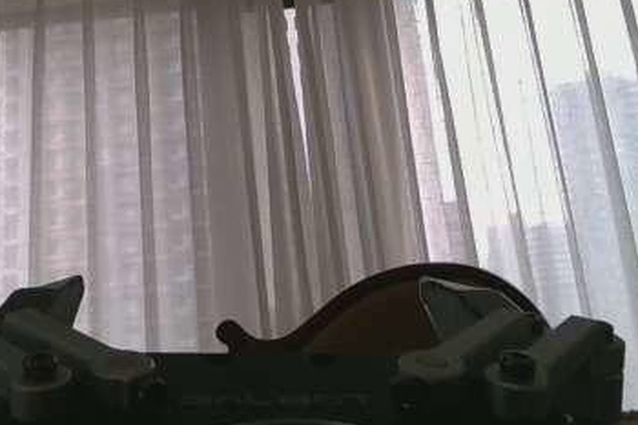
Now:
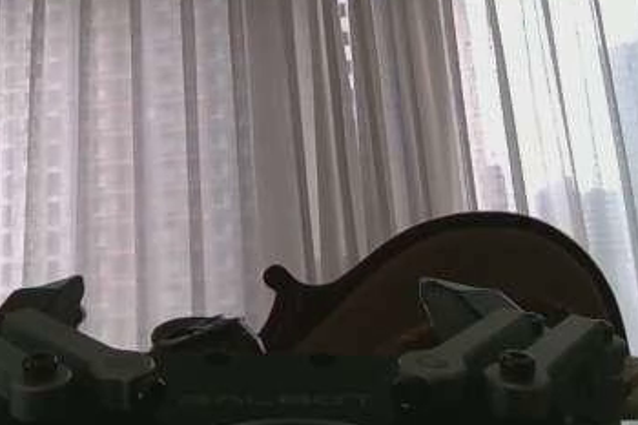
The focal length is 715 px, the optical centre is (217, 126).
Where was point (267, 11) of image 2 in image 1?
[220, 62]
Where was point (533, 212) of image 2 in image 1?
[481, 261]
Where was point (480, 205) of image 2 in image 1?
[431, 254]
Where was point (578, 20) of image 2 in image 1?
[520, 71]
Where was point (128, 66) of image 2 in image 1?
[81, 116]
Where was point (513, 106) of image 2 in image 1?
[460, 155]
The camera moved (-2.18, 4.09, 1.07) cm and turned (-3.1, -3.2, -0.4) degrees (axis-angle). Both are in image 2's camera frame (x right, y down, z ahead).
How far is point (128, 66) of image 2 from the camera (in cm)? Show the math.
In image 1: (81, 116)
Lens distortion: small
With the camera's turn undone = (81, 116) rotated by (3.1, 3.2, 0.4) degrees = (122, 77)
Shift in y = 77 − 66 = 11 px
Pixels from centre = 77 − 126 = -49 px
Depth = (focal length × move down − pixels from centre × move ahead) / shift = (715 × 4.09 − (-49) × 1.07) / 11 = (2924.35 − (-52.43)) / 11 = 2976.78 / 11 = 270.6 cm
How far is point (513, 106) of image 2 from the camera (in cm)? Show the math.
In image 1: (460, 155)
Lens distortion: small
With the camera's turn undone = (460, 155) rotated by (3.1, 3.2, 0.4) degrees = (505, 118)
Shift in y = 118 − 106 = 12 px
Pixels from centre = 118 − 126 = -8 px
Depth = (focal length × move down − pixels from centre × move ahead) / shift = (715 × 4.09 − (-8) × 1.07) / 12 = (2924.35 − (-8.56)) / 12 = 2932.91 / 12 = 244.4 cm
